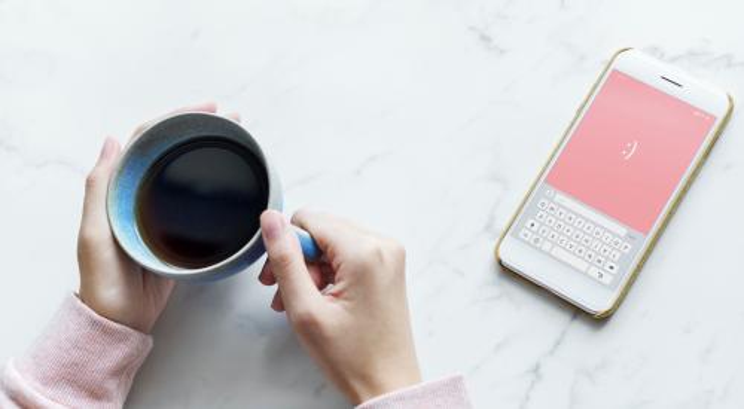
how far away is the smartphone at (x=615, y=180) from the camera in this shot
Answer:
Looks like 771 millimeters.
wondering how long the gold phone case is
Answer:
Best guess, 144 millimeters.
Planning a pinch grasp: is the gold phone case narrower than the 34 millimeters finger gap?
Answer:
No.
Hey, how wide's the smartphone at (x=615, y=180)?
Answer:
That'd be about 72 millimeters.
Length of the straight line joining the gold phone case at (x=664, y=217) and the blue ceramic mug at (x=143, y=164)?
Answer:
Estimated: 280 millimeters.
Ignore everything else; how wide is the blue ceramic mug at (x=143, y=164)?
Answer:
It's about 85 millimeters across.
